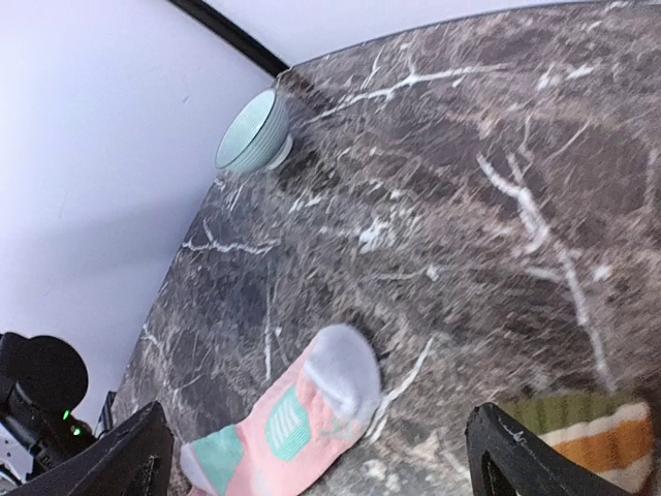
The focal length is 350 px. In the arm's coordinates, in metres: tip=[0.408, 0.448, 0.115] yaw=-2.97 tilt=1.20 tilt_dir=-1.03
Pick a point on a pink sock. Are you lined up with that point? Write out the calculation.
Pink sock: pixel (317, 408)
Going straight down, the gripper lands at: (457, 433)
Gap right in the picture ≈ -0.076 m
Gap up in the picture ≈ 0.023 m
Picture right, in the arm's axes = (cos(yaw), sin(yaw)) = (cos(-2.97), sin(-2.97)) = (-0.985, -0.171)
Picture up, in the arm's axes = (-sin(yaw), cos(yaw)) = (0.171, -0.985)
Move = gap right × picture right + gap up × picture up = -0.076 × (-0.985, -0.171) + 0.023 × (0.171, -0.985) = (0.079, -0.010) m
Target = tip + move = (0.408, 0.448) + (0.079, -0.010) = (0.487, 0.438) m
Length of the move = √(0.079² + (-0.010)²) = 0.080 m
Lined up (within 0.02 m)? 0.080 ≥ 0.02, so no
